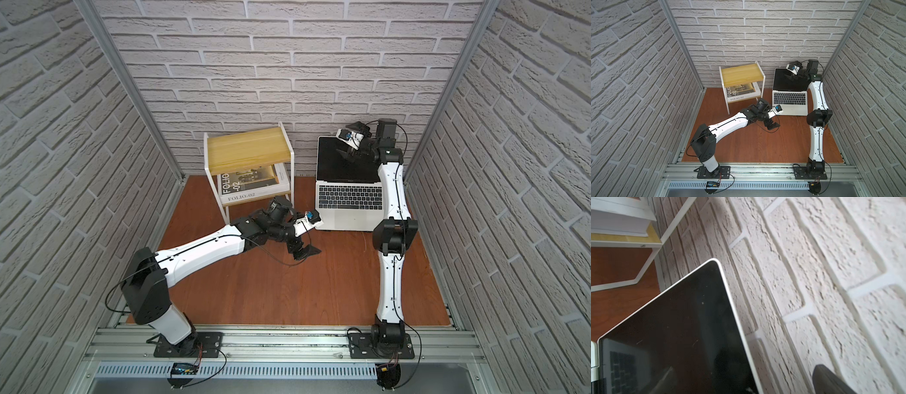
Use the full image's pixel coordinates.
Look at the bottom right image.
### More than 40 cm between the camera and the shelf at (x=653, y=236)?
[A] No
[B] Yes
A

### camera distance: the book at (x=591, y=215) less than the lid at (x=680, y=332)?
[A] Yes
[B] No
B

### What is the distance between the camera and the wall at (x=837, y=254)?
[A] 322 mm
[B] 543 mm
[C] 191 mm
C

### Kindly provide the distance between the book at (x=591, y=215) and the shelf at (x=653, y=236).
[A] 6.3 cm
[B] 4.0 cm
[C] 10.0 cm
C

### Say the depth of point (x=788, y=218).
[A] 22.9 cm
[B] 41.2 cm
A

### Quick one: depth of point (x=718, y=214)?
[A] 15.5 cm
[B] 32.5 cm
B

